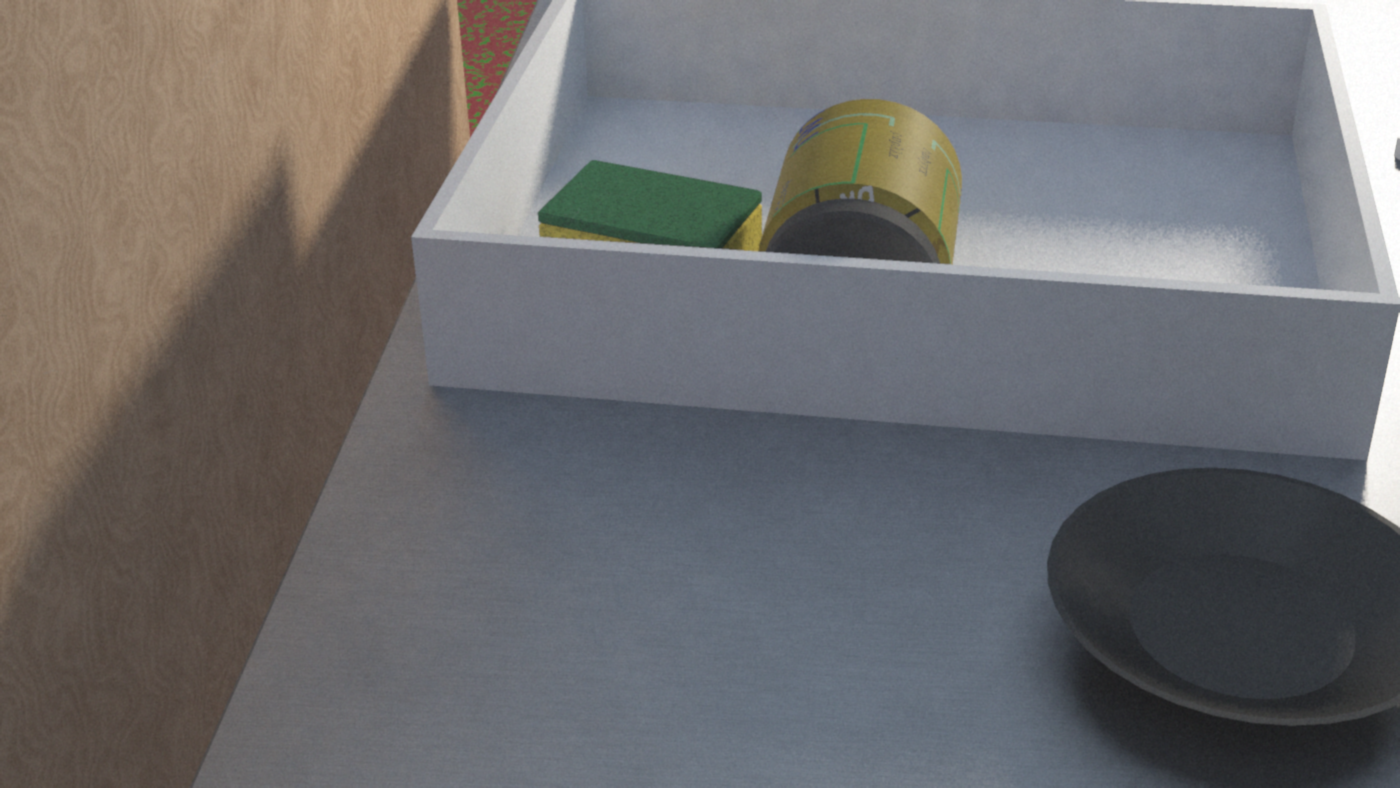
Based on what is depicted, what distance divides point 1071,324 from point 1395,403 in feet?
0.517

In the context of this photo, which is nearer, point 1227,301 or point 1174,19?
point 1227,301

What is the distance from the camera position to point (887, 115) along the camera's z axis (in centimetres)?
86.5

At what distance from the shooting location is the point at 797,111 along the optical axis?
1062 mm

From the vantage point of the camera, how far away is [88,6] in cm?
76.0

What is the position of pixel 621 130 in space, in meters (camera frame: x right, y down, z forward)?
(-0.043, -0.144, 1.047)

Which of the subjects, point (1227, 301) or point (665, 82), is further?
point (665, 82)

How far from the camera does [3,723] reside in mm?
711

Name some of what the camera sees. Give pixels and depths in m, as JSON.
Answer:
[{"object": "plate", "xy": [1236, 594], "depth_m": 0.713}]

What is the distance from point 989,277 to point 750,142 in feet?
0.953

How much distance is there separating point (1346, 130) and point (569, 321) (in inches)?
14.33

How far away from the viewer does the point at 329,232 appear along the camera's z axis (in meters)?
1.098

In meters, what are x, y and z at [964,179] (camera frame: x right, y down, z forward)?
(0.137, -0.111, 0.991)

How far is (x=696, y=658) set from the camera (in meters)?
0.696

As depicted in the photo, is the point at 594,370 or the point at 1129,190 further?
the point at 1129,190

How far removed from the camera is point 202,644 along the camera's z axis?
91.8cm

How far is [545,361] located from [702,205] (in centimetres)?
12.4

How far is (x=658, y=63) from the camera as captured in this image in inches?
41.92
